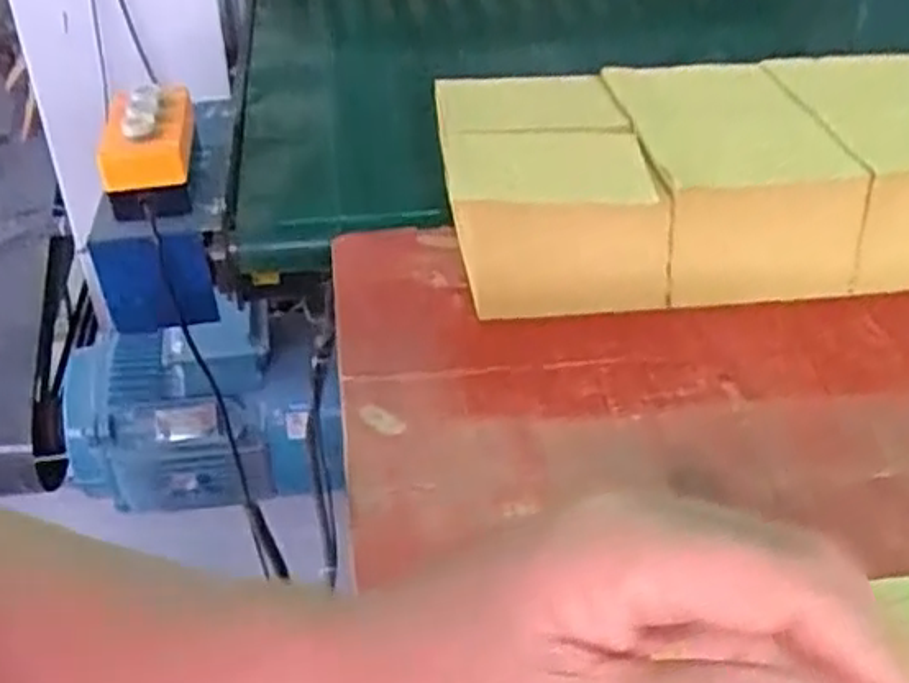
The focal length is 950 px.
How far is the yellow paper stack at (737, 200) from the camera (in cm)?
89.5
